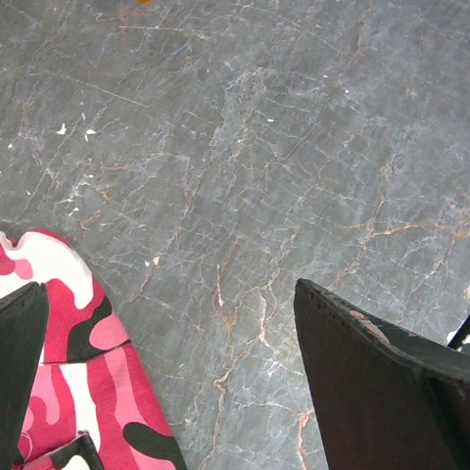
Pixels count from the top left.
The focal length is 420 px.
Do you know how far the fingertips are from the pink camouflage cloth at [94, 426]? (in centimeters) Answer in a sentence. From the end effector fingertips to the pink camouflage cloth it is 17.3 cm.
